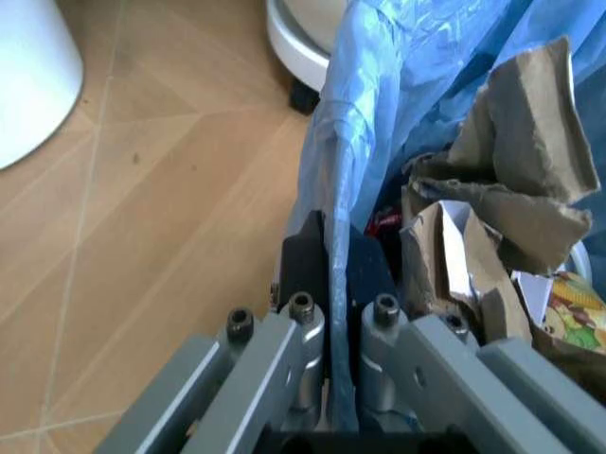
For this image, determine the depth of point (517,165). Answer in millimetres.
139
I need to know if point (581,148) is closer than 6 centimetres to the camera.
no
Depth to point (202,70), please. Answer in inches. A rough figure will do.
26
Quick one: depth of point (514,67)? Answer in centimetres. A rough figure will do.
13
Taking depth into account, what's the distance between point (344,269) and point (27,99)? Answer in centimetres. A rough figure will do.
65
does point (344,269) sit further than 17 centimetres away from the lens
no
